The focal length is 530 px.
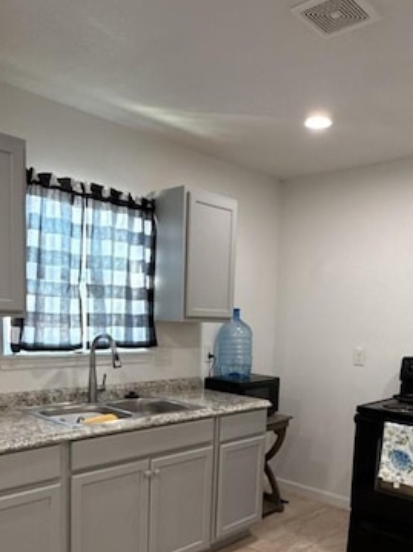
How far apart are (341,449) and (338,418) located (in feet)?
0.76

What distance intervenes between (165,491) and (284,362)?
1.98 m

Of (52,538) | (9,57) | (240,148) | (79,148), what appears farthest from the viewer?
(240,148)

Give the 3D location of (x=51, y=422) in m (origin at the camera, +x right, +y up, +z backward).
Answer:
(-0.72, -0.70, -2.44)

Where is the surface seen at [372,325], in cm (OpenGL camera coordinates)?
(119, -38, -376)

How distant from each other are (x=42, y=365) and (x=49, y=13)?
1598mm

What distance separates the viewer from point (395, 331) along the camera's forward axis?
3632mm

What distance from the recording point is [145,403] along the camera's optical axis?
3115mm

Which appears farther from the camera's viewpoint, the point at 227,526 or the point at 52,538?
the point at 227,526

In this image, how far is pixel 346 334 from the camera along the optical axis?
3.90m

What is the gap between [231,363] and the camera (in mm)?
3887

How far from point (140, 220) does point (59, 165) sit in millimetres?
557

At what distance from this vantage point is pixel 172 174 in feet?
11.9

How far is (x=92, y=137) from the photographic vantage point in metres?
3.20

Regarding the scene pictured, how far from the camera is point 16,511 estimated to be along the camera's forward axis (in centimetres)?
202

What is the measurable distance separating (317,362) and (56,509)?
8.03 ft

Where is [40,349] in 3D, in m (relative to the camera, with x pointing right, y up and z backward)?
(-0.87, -0.42, -2.83)

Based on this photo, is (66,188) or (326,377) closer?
(66,188)

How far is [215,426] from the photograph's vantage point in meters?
2.83

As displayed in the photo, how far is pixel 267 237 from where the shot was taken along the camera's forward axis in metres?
4.34

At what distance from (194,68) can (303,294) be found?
6.83 feet

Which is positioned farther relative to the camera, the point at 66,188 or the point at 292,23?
the point at 66,188

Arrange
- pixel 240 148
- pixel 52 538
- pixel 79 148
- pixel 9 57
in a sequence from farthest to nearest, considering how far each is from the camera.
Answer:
pixel 240 148, pixel 79 148, pixel 9 57, pixel 52 538
